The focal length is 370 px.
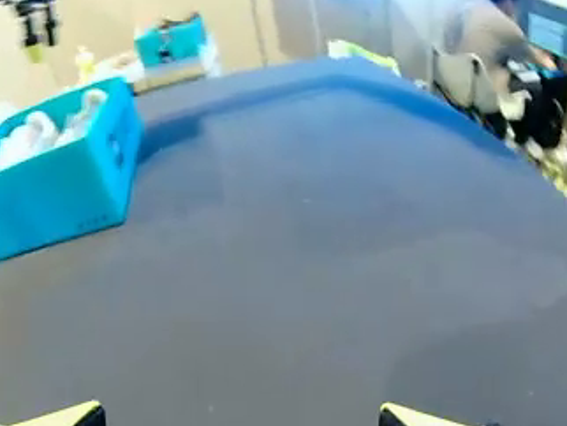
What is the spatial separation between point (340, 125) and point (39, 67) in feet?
8.254

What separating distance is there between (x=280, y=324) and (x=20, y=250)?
16.19 inches

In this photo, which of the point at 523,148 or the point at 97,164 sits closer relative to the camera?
the point at 97,164

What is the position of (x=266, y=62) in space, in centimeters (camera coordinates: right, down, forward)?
(-9.0, -101.0, 234.9)

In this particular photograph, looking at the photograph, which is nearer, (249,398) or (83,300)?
(249,398)

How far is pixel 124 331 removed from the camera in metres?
0.331

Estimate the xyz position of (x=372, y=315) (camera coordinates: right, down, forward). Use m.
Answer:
(0.083, 0.092, 0.327)

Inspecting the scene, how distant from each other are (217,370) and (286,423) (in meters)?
0.077

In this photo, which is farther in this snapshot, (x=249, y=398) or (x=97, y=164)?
(x=97, y=164)

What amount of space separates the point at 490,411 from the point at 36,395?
413 millimetres

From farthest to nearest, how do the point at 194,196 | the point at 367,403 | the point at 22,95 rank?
the point at 22,95
the point at 194,196
the point at 367,403

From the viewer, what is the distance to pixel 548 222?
1.345ft

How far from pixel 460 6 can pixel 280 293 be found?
2279mm

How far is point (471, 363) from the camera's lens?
0.899 ft

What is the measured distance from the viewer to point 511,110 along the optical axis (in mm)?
1801

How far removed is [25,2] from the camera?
1.230 ft

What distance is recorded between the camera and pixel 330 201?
18.73 inches

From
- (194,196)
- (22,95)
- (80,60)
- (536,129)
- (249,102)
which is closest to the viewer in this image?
(194,196)

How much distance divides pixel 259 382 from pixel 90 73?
74.24 inches

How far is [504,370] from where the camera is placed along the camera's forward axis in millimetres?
263

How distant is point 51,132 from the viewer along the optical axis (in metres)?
0.633

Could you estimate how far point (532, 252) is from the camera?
371 mm

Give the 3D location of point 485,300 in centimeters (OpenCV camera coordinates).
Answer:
(20.4, 7.9, 32.7)
